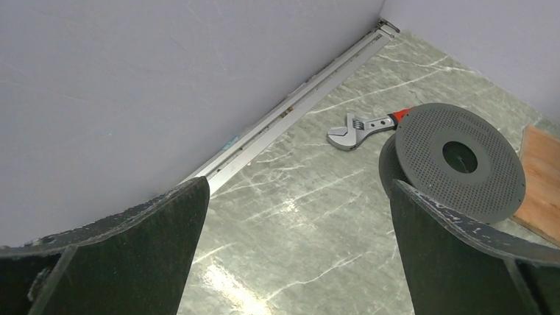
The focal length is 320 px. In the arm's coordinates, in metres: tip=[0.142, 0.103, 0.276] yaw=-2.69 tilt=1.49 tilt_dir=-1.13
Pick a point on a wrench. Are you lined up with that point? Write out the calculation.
Wrench: at (345, 137)
Spot straight below the gripper: (255, 292)
Error right in the image ≈ 0.113 m
Error up in the image ≈ 0.231 m
Image right, in the arm's axes = (cos(yaw), sin(yaw)) = (cos(-2.69), sin(-2.69)) = (-0.900, -0.436)
Image up, in the arm's axes = (-sin(yaw), cos(yaw)) = (0.436, -0.900)
Move = error right * image right + error up * image up = 0.113 * (-0.900, -0.436) + 0.231 * (0.436, -0.900) = (-0.001, -0.257) m
New position = tip + move = (0.142, 0.103) + (-0.001, -0.257) = (0.141, -0.154) m
Length of the move = sqrt((-0.001)^2 + (-0.257)^2) = 0.257 m
Lined up (within 0.02 m)? 0.257 >= 0.02, so no
